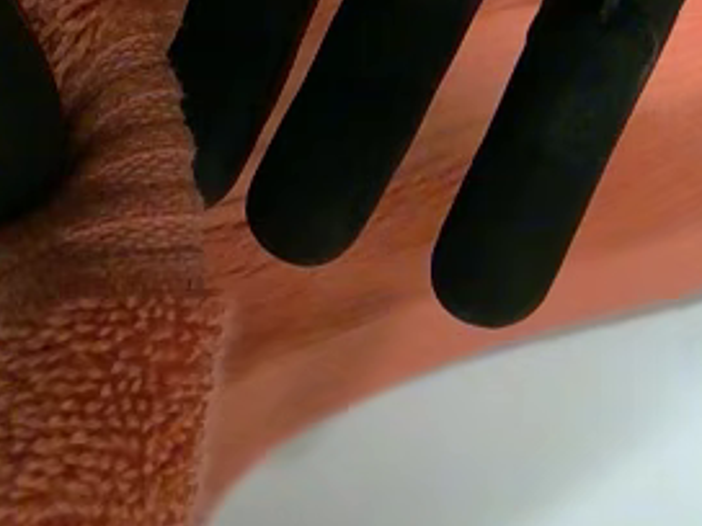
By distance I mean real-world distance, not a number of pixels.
the spot at (300, 302)–the spot at (411, 14) distance: 0.085 m
the spot at (690, 292) depth estimate: 0.255 m
the spot at (411, 14) depth from viewpoint: 0.139 m
line length the spot at (602, 279) to the spot at (303, 498): 0.085 m
